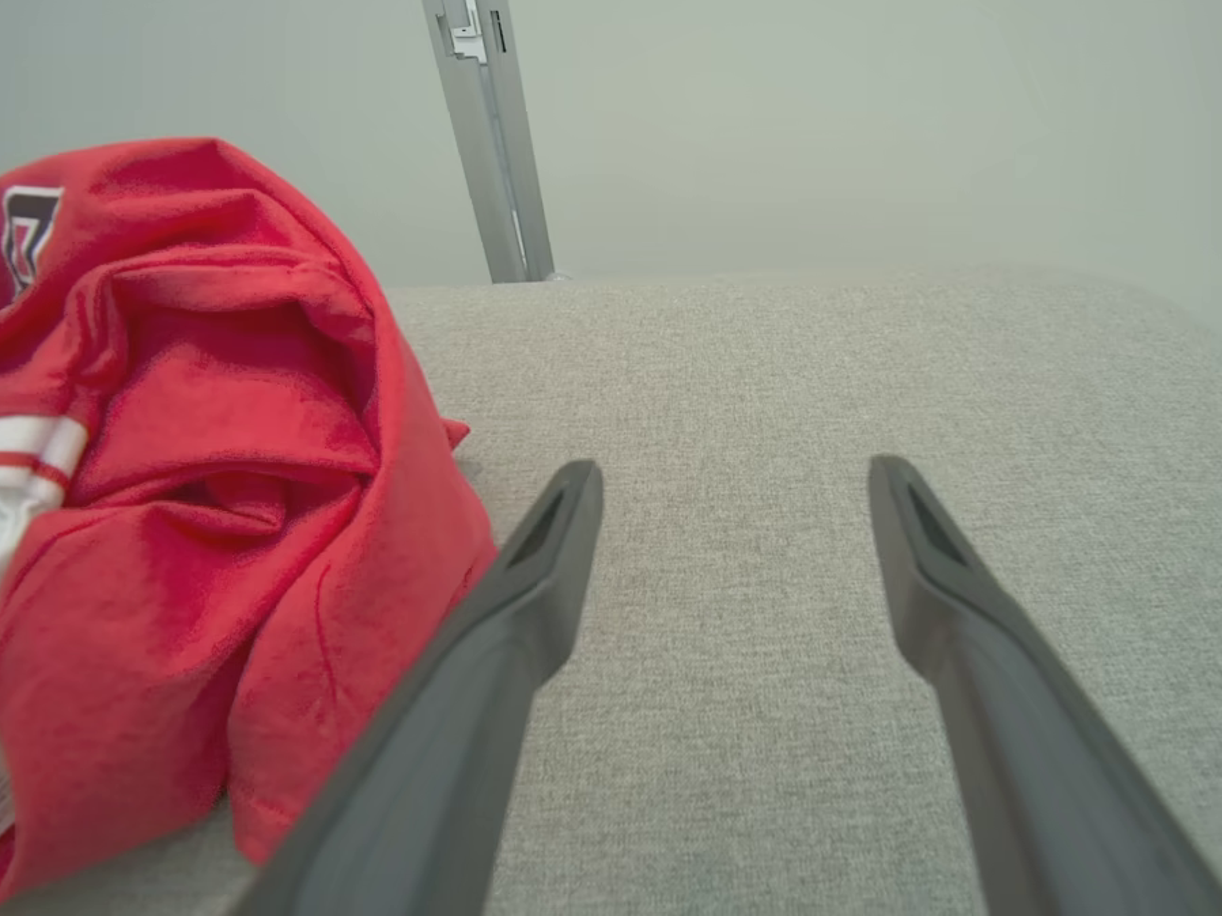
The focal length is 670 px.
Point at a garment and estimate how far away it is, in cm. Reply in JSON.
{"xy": [193, 483], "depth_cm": 16.1}
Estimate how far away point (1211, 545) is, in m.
0.24
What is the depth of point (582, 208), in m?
0.73
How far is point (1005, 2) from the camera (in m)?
0.62
